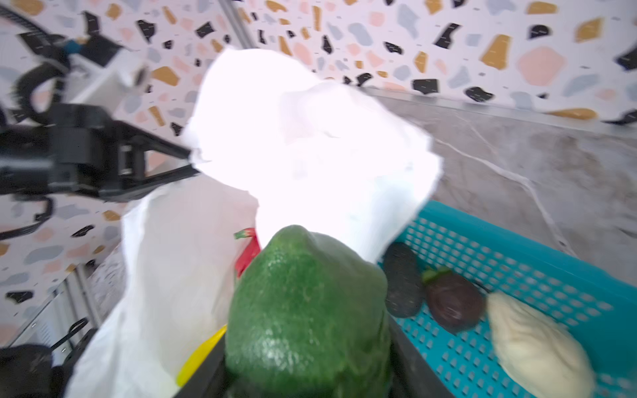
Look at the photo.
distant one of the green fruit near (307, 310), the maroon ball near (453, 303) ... maroon ball
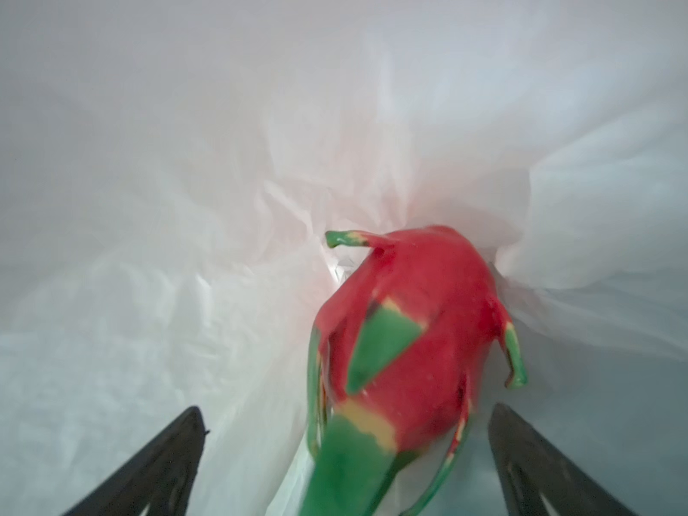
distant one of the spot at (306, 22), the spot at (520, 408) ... spot at (306, 22)
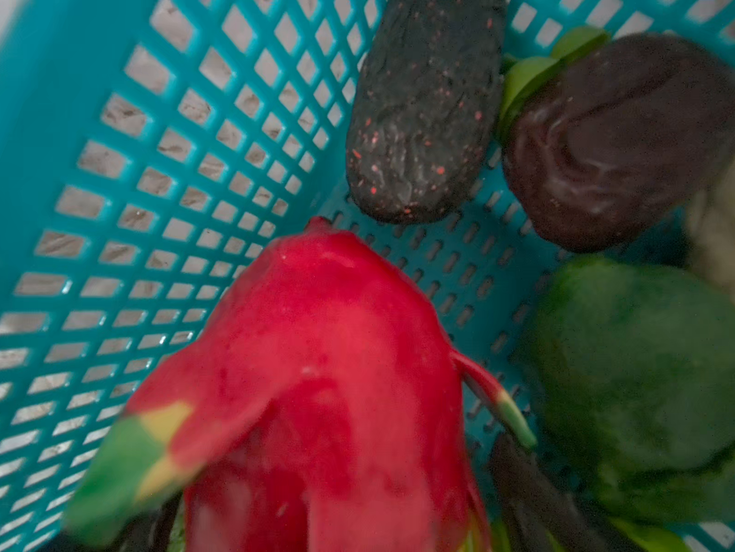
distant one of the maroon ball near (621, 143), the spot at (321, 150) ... spot at (321, 150)
